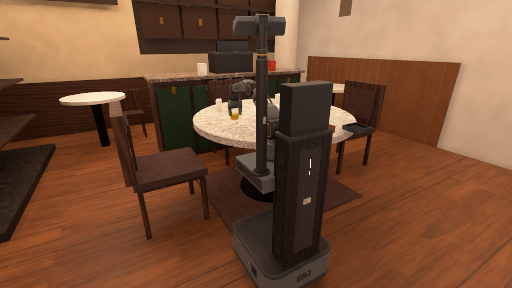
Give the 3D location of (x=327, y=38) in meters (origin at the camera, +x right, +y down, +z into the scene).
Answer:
(1.420, -2.096, 4.837)

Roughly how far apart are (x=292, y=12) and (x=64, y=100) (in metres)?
3.357

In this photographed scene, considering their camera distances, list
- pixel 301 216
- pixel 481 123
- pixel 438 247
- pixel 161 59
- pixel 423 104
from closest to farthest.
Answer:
1. pixel 301 216
2. pixel 438 247
3. pixel 481 123
4. pixel 423 104
5. pixel 161 59

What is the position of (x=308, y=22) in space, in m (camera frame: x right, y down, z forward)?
(1.122, -2.596, 5.203)

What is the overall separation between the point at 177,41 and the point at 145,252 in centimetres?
276.8

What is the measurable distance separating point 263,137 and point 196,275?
1.045m

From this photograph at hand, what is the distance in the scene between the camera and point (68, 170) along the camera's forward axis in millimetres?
2856

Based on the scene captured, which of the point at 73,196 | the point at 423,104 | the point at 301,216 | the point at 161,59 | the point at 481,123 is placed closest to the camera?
the point at 301,216

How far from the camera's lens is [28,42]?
3.476 meters

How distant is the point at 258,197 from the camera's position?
2268mm

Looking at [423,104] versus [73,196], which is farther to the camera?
[423,104]

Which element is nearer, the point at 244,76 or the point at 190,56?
the point at 244,76

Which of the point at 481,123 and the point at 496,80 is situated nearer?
the point at 496,80

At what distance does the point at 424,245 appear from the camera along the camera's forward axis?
5.795 feet

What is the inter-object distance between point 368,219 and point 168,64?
13.452ft

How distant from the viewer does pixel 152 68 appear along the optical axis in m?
4.364

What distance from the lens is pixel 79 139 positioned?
3.814 meters

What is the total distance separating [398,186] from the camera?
8.238 feet

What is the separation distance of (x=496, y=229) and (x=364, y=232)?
1.053 metres

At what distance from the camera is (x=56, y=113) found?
3.870 metres

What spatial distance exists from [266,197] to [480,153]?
2867 mm

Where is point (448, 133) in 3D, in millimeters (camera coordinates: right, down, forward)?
(2630, -143, 3326)

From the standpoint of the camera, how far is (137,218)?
6.735 feet
